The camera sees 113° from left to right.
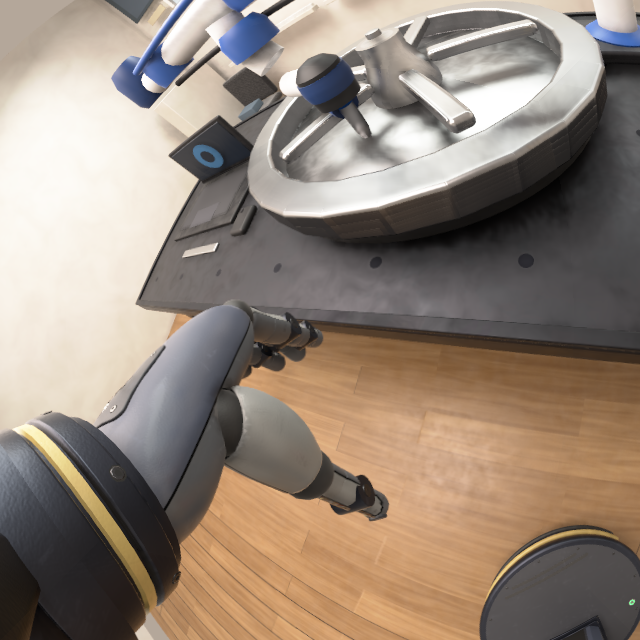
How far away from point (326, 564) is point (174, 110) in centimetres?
350.0

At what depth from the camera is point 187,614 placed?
1445 mm

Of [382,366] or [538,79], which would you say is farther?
[382,366]

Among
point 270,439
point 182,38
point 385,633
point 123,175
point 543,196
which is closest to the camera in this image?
point 270,439

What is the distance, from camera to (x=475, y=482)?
100.2 cm

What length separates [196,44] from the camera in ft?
2.081

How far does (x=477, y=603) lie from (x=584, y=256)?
1.225 m

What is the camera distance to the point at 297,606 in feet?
3.727

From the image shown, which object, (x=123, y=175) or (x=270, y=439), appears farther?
(x=123, y=175)

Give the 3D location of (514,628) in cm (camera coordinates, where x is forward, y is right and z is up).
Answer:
(49.9, 56.2, -89.1)

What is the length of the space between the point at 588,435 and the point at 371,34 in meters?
1.375

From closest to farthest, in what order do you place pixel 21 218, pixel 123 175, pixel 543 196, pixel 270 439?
pixel 270 439 → pixel 543 196 → pixel 21 218 → pixel 123 175

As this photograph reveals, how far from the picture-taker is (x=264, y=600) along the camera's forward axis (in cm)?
123.8

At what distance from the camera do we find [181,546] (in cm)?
173.1

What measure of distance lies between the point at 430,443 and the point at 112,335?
8.726ft

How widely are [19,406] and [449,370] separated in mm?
3116

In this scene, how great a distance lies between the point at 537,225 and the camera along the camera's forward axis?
0.422 meters

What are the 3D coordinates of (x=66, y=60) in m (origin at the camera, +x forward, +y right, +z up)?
(1.624, -2.359, 2.414)

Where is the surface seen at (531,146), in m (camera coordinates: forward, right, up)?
(0.334, 0.291, 0.239)

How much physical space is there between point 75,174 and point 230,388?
3112 mm

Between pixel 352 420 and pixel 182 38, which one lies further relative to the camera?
pixel 352 420

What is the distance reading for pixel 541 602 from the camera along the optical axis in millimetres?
501

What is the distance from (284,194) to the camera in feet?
2.085
